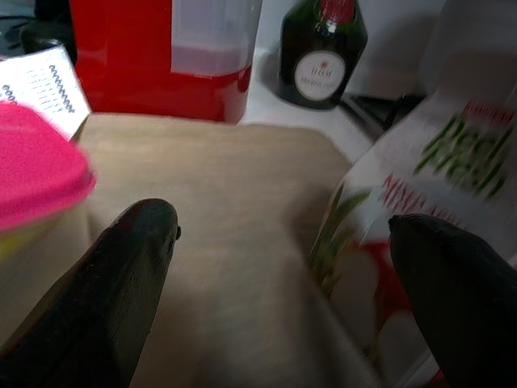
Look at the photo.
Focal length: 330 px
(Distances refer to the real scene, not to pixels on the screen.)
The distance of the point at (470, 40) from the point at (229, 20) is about 23.5 cm.
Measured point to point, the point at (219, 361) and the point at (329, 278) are 6.2 cm apart.
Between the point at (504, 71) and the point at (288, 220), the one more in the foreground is the point at (504, 71).
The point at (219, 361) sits 12.4 cm from the camera.
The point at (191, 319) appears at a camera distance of 13.5 cm.
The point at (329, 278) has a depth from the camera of 15.5 cm.
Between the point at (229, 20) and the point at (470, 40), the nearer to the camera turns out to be the point at (229, 20).
